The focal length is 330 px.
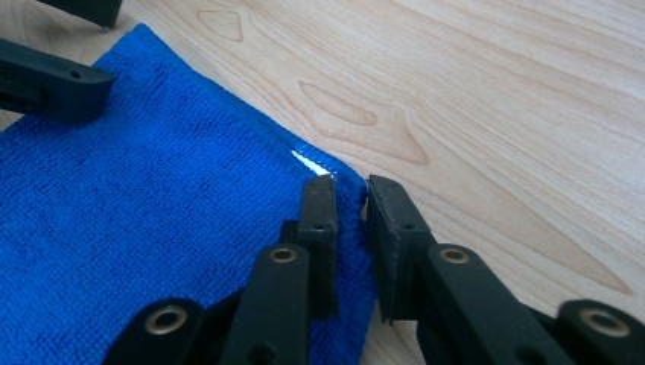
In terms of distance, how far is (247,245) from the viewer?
0.090 meters

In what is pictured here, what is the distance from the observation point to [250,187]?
0.317ft

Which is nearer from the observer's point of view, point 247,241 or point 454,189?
point 247,241

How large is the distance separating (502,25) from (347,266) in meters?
0.133

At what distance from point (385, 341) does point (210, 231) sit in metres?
0.056

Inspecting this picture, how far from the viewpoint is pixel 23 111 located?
0.114 metres

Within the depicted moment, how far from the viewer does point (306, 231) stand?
0.231ft

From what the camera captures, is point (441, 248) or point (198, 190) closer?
point (441, 248)

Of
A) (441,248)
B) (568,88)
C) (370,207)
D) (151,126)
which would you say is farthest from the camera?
(568,88)

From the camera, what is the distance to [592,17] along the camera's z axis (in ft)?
0.478

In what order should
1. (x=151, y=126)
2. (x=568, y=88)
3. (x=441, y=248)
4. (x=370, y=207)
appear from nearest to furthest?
(x=441, y=248)
(x=370, y=207)
(x=151, y=126)
(x=568, y=88)

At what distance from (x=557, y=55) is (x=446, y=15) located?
5.0cm

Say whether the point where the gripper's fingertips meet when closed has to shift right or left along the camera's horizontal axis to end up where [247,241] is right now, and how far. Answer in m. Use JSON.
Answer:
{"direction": "left", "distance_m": 0.029}

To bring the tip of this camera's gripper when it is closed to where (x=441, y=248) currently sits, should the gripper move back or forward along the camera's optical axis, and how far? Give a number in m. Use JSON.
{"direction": "back", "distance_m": 0.043}

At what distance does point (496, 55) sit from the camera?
140 mm

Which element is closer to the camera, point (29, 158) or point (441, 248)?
point (441, 248)

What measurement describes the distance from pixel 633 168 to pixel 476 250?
0.218 ft

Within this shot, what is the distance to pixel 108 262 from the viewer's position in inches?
3.54

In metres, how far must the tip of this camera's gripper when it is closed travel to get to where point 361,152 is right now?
0.023

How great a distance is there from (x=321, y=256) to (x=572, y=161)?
0.106 metres

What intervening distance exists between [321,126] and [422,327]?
0.271ft

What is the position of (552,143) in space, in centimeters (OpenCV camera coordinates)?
(8.6, -1.4, 12.2)

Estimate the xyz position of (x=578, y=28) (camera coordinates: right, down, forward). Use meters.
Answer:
(0.113, -0.068, 0.144)

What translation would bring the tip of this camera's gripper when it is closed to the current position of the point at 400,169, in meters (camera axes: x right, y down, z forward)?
(0.020, -0.011, 0.009)

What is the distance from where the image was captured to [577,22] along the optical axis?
145mm

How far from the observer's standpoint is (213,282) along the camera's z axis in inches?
3.41

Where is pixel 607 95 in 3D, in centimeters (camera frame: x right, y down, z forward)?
(11.3, -3.4, 12.9)
